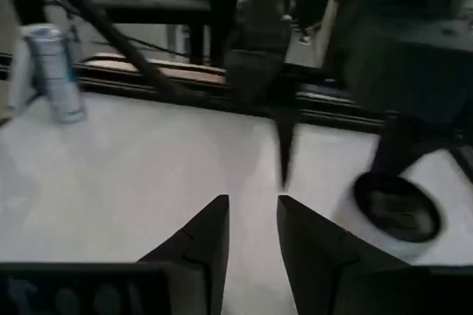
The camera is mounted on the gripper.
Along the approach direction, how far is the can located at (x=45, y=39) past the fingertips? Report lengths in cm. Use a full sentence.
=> Projected onto the approach axis, the distance from the fingertips to the can located at (x=45, y=39) comes to 31.2 cm.
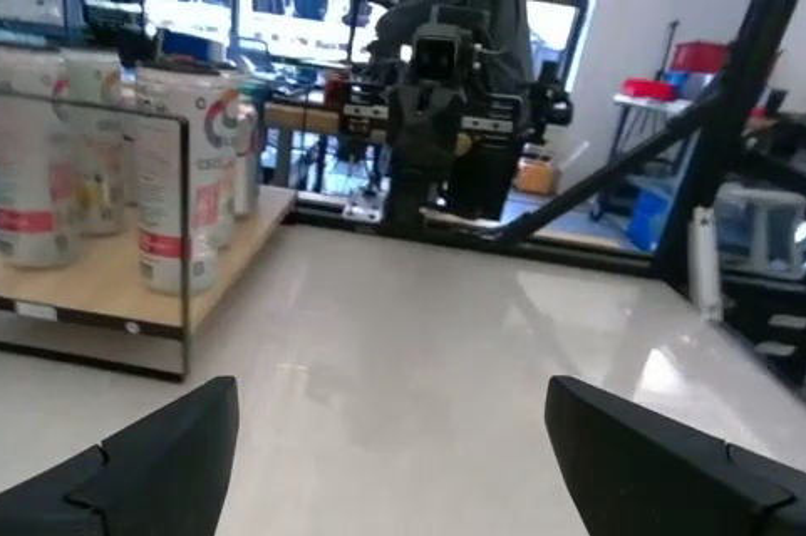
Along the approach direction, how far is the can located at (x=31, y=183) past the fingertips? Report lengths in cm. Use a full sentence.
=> Projected onto the approach axis, the distance from the fingertips to the can located at (x=31, y=183) comes to 29.2 cm.
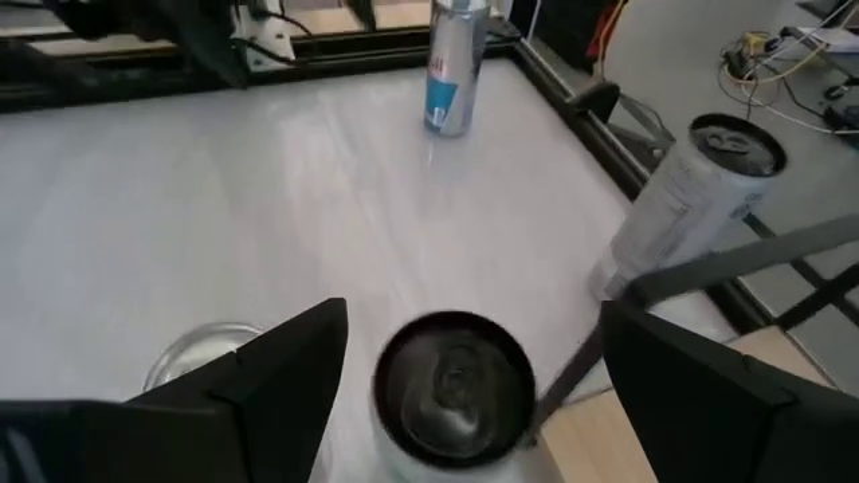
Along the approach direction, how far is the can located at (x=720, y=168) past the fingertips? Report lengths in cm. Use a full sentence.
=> Projected onto the approach axis, the distance from the fingertips to the can located at (x=720, y=168) comes to 14.0 cm.
